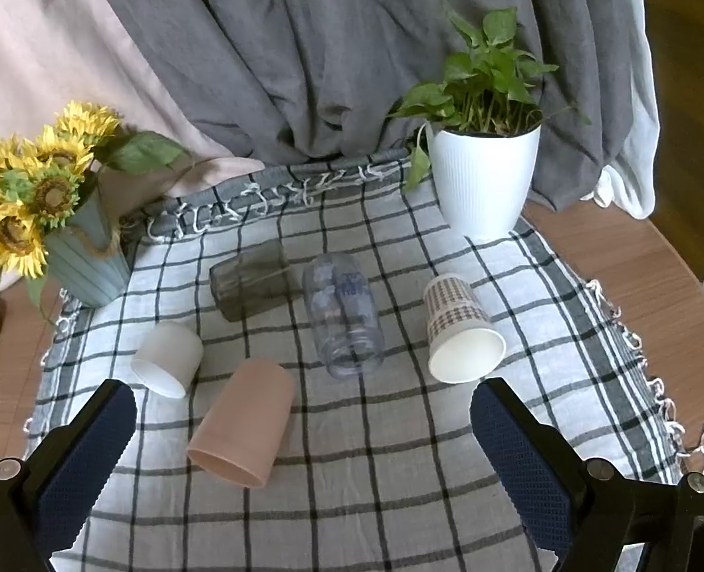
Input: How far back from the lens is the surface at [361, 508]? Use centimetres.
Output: ~31.3cm.
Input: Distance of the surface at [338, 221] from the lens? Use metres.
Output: ~0.574m.
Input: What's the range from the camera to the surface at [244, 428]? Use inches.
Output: ~12.4in.
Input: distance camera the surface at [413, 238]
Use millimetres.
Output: ~530mm.
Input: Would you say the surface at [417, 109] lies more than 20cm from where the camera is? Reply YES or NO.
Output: YES.
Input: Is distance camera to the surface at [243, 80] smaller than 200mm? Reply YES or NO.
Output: NO.
